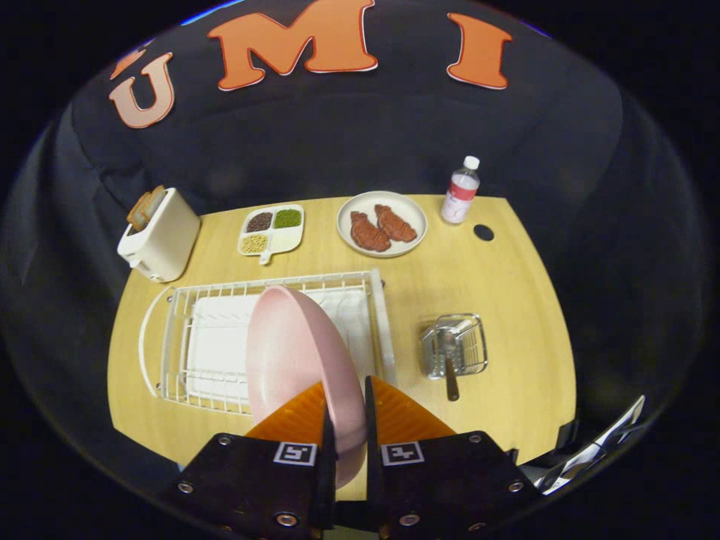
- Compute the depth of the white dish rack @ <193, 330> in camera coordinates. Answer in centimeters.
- 37.3 cm
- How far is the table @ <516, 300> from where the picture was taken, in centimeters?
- 41.7 cm
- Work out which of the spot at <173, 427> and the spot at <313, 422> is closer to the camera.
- the spot at <313, 422>
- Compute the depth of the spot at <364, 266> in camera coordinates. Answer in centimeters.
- 46.4 cm
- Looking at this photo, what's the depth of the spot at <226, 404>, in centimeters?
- 30.1 cm
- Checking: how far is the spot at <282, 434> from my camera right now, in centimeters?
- 7.4 cm
